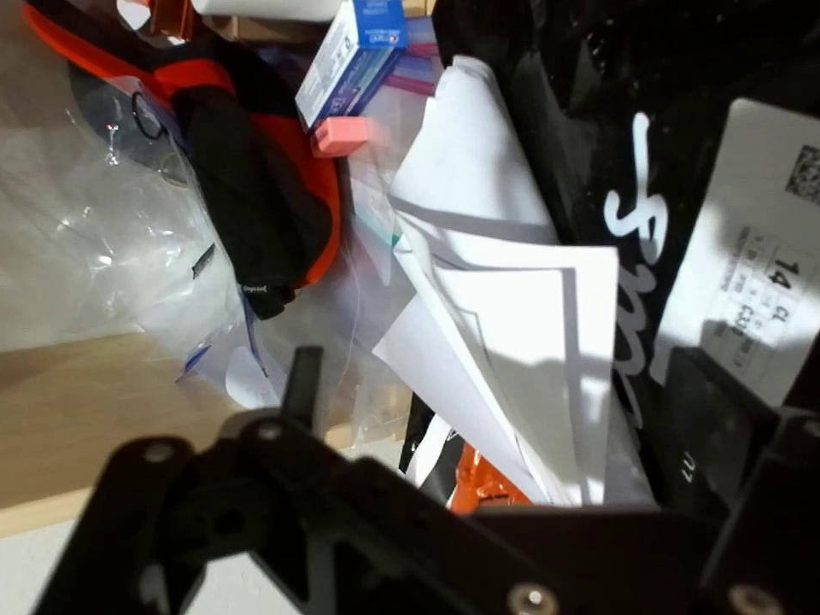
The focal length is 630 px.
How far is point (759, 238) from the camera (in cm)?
17.4
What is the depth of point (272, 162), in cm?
38.3
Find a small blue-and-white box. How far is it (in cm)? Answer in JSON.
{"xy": [349, 68], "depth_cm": 35.4}
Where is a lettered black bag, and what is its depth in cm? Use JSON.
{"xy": [685, 170], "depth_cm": 19.0}
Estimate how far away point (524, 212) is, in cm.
25.4
